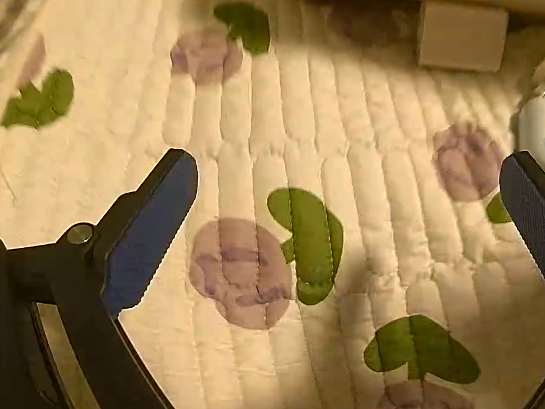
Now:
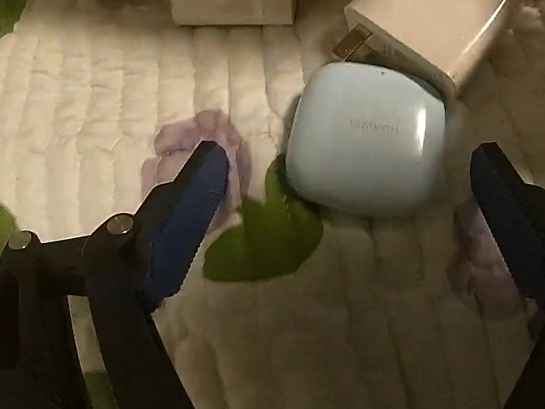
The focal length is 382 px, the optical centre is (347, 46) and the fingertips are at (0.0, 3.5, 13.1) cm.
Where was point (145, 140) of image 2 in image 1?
[426, 143]
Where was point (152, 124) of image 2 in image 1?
[426, 132]
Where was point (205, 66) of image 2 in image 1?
[448, 96]
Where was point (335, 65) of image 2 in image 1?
[540, 100]
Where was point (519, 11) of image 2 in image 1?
out of view
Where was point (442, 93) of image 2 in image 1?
out of view
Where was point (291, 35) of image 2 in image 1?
[495, 79]
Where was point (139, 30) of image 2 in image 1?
[392, 66]
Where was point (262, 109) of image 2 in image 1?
[494, 124]
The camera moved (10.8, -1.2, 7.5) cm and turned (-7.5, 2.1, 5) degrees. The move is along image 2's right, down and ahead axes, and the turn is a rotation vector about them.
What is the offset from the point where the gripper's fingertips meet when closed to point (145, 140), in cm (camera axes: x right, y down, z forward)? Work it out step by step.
Match in image 1: (426, 143)
Lens distortion: too large to triangulate
Depth by eye: about 11.9 cm
Right of the camera: about -7.1 cm
Down from the camera: about 3.3 cm
From the fingertips = (right, down, depth) - fingertips = (-7.1, 3.3, 11.9) - (0.0, 3.5, 13.1) = (-7.1, -0.2, -1.2) cm
If I closed now, would that point be between the fingertips? no
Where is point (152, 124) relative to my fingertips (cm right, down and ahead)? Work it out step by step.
Match in image 1: (426, 132)
Lens distortion: too large to triangulate
Depth by eye: about 12.3 cm
Right of the camera: about -7.0 cm
Down from the camera: about 2.8 cm
From the fingertips = (right, down, depth) - fingertips = (-7.0, 2.8, 12.3) - (0.0, 3.5, 13.1) = (-7.0, -0.7, -0.8) cm
If I closed now, would that point be between the fingertips? no
